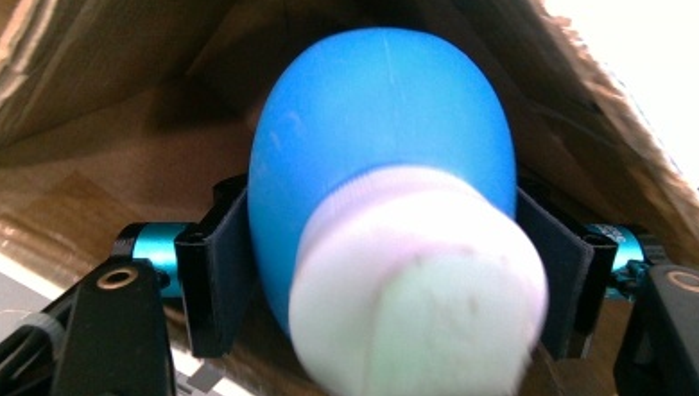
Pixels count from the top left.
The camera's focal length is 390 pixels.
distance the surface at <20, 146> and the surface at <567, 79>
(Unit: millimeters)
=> 119 millimeters
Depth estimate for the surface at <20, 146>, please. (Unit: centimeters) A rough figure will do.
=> 9 centimeters
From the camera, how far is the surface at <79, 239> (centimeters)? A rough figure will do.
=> 8 centimeters
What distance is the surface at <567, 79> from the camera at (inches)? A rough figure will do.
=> 3 inches
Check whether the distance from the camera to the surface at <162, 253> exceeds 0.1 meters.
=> no
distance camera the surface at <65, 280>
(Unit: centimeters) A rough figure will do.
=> 7 centimeters
